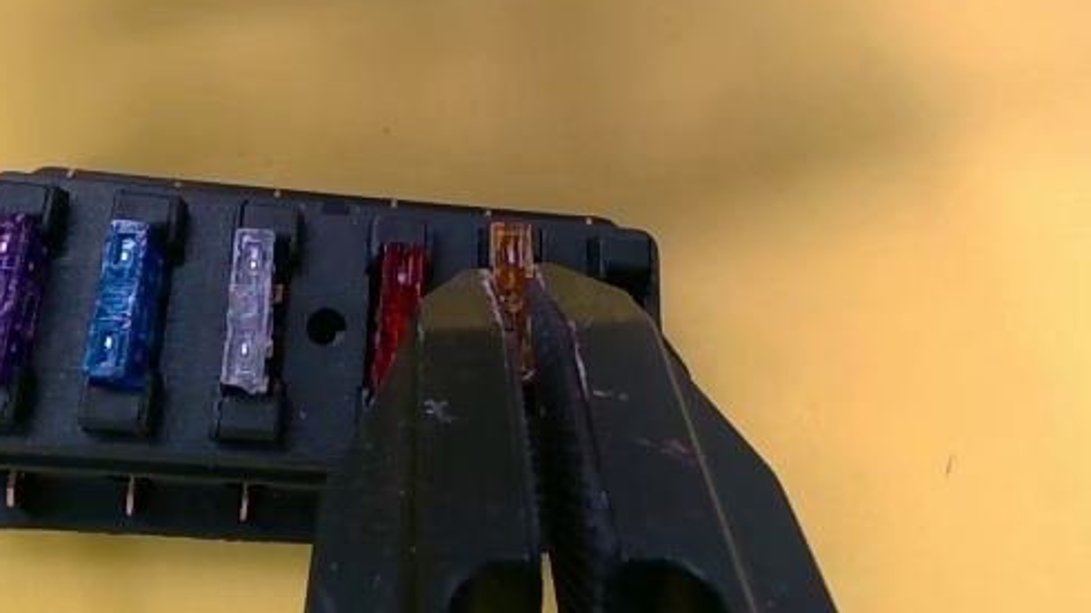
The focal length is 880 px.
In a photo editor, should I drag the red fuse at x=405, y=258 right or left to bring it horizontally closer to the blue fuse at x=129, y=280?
left
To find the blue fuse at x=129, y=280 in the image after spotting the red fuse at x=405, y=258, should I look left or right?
left
